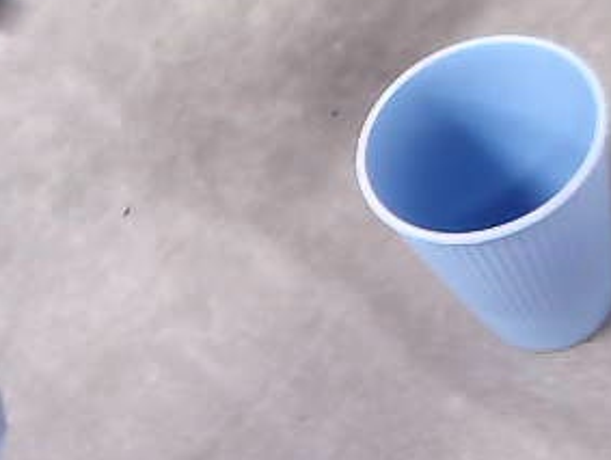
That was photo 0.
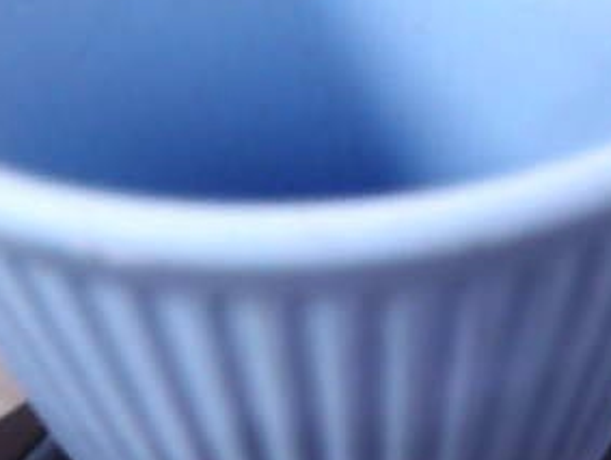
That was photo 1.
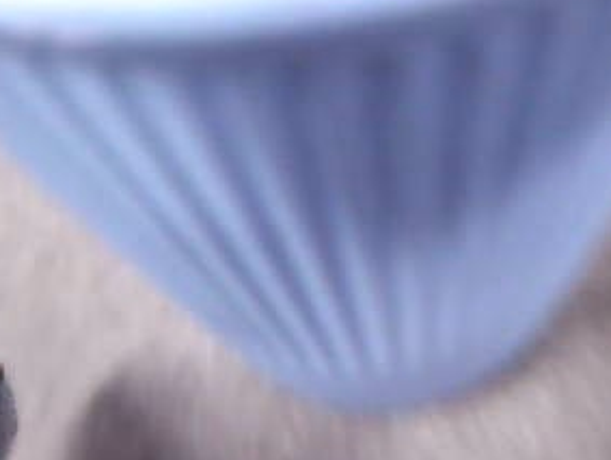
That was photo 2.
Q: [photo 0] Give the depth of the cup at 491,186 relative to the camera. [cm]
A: about 37.7 cm
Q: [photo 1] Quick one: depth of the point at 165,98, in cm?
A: about 11.3 cm
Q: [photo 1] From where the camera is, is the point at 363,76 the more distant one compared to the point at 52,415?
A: yes
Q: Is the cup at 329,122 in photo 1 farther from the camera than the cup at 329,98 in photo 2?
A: yes
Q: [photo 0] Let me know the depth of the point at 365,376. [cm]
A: about 40.1 cm
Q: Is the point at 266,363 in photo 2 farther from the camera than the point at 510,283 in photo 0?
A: no
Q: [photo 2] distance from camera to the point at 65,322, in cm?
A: about 15.5 cm
